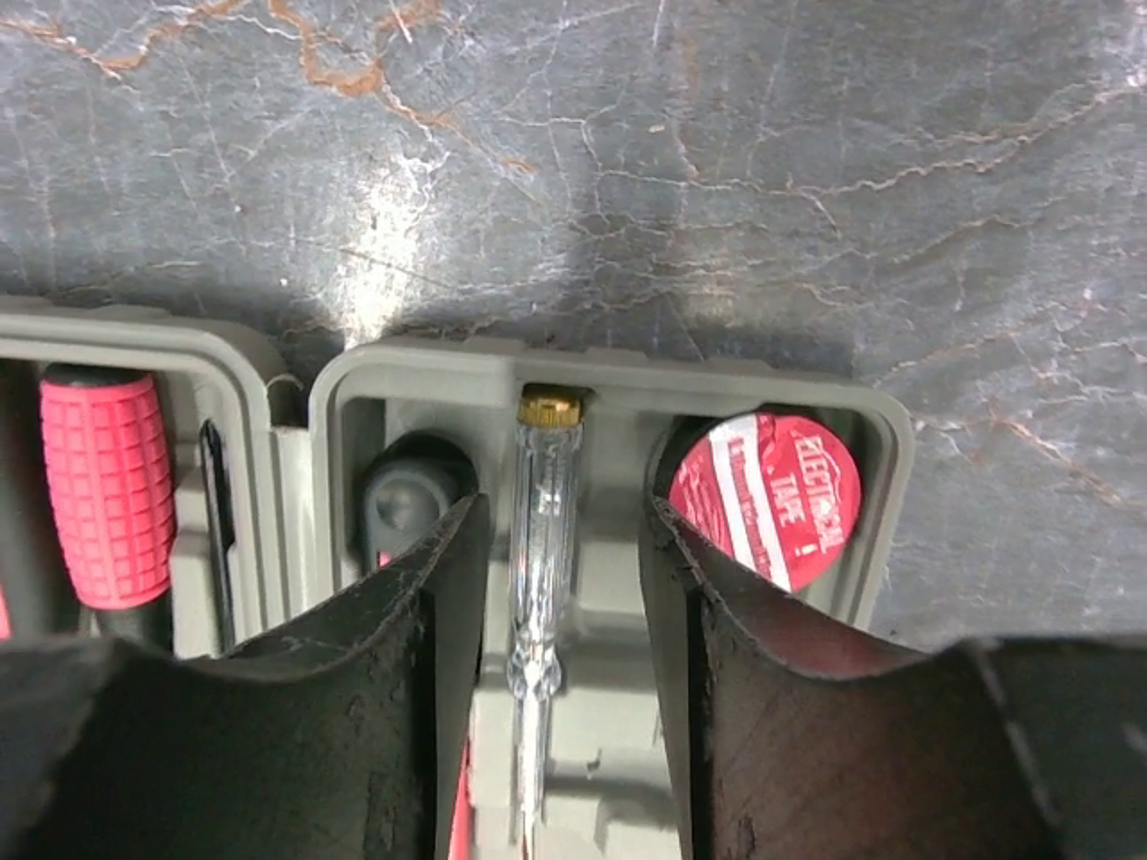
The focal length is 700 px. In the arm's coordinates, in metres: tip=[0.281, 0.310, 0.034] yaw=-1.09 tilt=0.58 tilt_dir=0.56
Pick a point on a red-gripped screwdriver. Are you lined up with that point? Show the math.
Red-gripped screwdriver: at (104, 447)
Where the gripper would land: (561, 502)
Error right in the picture ≈ -0.095 m
Error up in the picture ≈ 0.015 m
Picture right, in the arm's axes = (cos(yaw), sin(yaw)) = (cos(-1.09), sin(-1.09)) = (0.462, -0.887)
Picture up, in the arm's axes = (-sin(yaw), cos(yaw)) = (0.887, 0.462)
Move = error right × picture right + error up × picture up = -0.095 × (0.462, -0.887) + 0.015 × (0.887, 0.462) = (-0.031, 0.091) m
Goal = tip + move = (0.281, 0.310) + (-0.031, 0.091) = (0.250, 0.401) m
Length of the move = √((-0.031)² + 0.091²) = 0.096 m
Lined up (within 0.02 m)? 0.096 ≥ 0.02, so no
